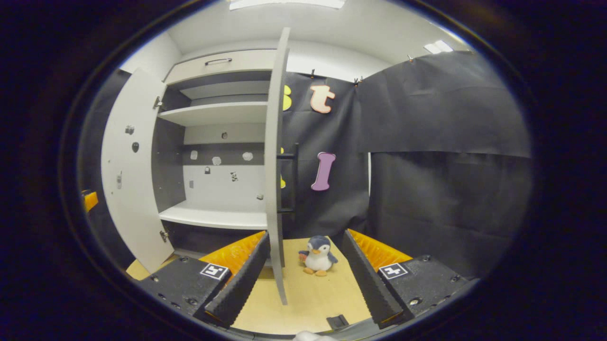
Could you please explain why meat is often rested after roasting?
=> Resting lets the juices settle back through the meat, so less is lost when it is carved.
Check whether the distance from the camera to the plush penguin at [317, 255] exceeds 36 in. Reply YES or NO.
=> NO
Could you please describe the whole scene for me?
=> A robot gripper with black and orange fingers is pointed at a small plush penguin standing on a light wooden surface. To the left is a cabinet with its doors open, showing mostly empty shelves. Black sheeting covers the wall behind, with some colourful letter shapes on it.
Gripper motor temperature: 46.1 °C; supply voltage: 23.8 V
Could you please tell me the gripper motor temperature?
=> It is 46.1 °C.
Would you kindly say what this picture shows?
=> It shows a wide-angle view past a gripper's fingers towards a toy penguin, an open cabinet and a wall covered in black sheeting.
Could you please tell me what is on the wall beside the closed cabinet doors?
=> The cabinet doors are actually open, and beside them are colourful letter shapes on black sheeting.
